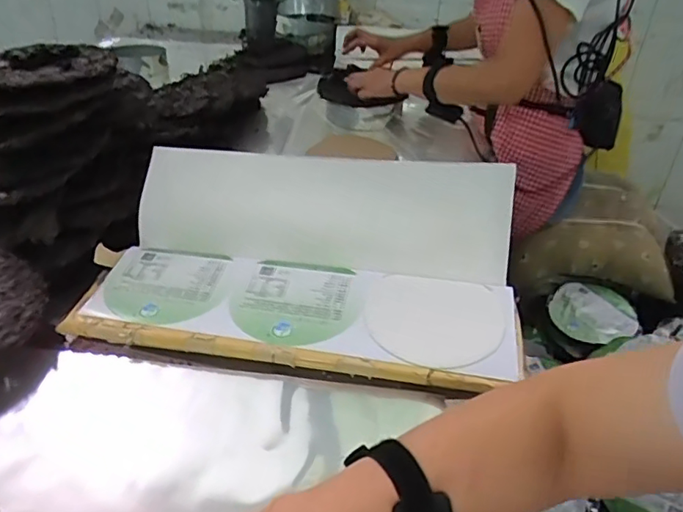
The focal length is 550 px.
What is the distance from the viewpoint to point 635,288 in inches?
45.71

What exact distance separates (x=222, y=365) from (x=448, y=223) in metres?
0.349

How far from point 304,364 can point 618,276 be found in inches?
32.78

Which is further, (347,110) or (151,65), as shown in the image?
(151,65)

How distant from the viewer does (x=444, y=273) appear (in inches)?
29.52

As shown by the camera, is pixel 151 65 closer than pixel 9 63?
No

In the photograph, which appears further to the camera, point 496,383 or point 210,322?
point 210,322

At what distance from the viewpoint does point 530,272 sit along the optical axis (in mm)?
1185

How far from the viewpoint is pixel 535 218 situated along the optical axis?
115.1 cm

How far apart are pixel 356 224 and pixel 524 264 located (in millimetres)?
561

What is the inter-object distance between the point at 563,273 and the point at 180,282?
2.719 ft

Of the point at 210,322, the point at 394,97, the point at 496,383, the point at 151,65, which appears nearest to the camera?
the point at 496,383

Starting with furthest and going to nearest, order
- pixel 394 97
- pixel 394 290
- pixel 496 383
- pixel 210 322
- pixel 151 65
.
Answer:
pixel 151 65 → pixel 394 97 → pixel 394 290 → pixel 210 322 → pixel 496 383

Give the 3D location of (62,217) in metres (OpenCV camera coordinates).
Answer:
(-0.371, -0.051, 0.715)

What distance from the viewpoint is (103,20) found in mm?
2467

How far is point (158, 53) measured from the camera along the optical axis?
168.7cm

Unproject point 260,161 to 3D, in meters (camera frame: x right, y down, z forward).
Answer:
(-0.114, -0.134, 0.768)

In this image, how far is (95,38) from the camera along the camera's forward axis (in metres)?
2.526

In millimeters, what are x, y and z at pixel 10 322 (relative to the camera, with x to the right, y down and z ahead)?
(-370, 74, 599)

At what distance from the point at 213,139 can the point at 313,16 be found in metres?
1.197

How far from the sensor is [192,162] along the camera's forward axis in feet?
2.518

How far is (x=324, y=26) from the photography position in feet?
6.543

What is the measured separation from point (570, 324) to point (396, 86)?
0.587 metres
